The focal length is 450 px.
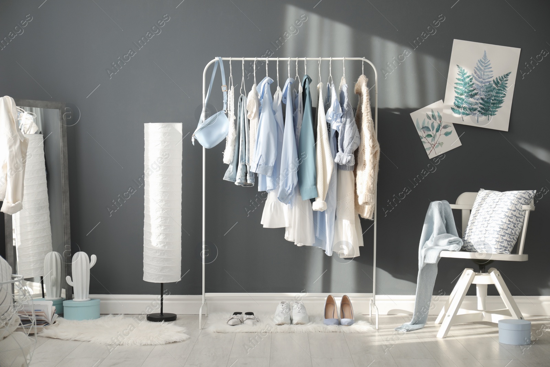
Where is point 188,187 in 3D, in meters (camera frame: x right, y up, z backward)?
(-0.62, -0.03, -3.22)

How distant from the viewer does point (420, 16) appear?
317cm

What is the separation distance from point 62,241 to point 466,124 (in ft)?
9.65

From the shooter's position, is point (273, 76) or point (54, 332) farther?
point (273, 76)

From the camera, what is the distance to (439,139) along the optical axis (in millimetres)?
3176

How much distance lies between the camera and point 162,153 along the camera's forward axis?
9.53 feet

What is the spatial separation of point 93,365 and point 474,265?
2.52m

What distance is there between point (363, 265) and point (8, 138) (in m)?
2.41

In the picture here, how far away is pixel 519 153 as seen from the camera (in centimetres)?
318

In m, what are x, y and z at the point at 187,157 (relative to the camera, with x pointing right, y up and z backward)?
(-0.63, 0.18, -3.22)

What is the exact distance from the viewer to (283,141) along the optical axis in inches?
108

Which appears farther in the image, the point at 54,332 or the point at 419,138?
the point at 419,138

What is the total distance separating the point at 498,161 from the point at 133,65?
2685mm

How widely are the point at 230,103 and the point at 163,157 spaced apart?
557 millimetres

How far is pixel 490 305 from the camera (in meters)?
3.14

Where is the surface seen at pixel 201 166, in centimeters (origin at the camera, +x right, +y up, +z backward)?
(-52, 12, -321)

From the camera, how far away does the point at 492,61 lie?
316 centimetres

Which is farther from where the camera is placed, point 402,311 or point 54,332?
point 402,311

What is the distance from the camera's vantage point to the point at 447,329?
259 centimetres

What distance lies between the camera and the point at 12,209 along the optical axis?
2.61 metres

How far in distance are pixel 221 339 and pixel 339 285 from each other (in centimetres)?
99
